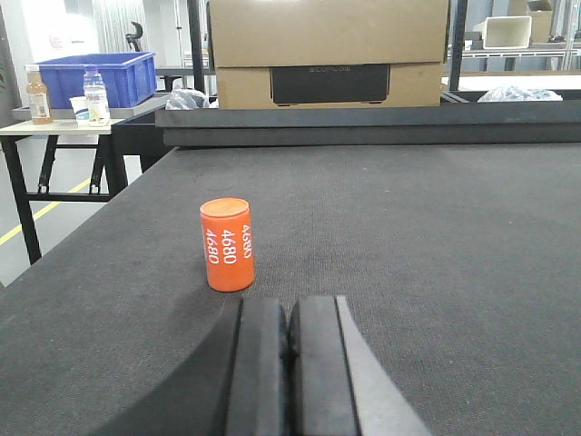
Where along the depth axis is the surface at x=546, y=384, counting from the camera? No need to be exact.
30 cm.

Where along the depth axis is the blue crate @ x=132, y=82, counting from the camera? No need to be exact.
158 cm.

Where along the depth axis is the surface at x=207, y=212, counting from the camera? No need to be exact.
40 cm.

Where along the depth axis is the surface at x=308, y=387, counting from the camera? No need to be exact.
8 cm.

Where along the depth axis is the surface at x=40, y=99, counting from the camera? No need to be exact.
145 cm.

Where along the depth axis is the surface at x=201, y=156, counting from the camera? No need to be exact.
89 cm.

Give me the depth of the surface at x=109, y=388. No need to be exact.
31 cm.

